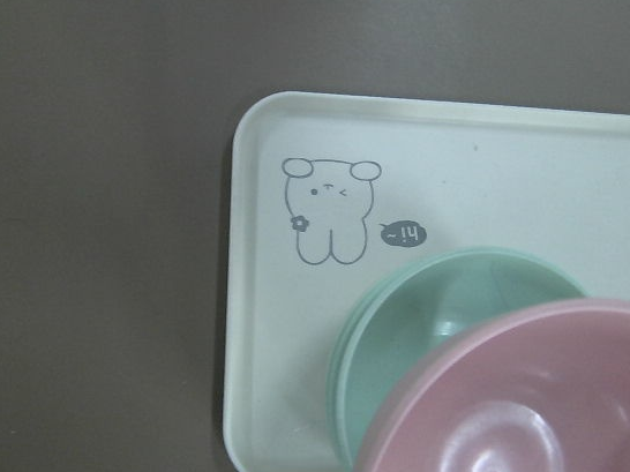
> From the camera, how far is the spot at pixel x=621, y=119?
357 mm.
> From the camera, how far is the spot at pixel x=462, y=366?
199 mm.
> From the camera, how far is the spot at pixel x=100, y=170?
298 mm.
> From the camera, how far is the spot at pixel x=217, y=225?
305 mm.
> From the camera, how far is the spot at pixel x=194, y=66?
315 mm.
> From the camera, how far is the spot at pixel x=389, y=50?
337 mm.
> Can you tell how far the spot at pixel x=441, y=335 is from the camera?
294 mm.
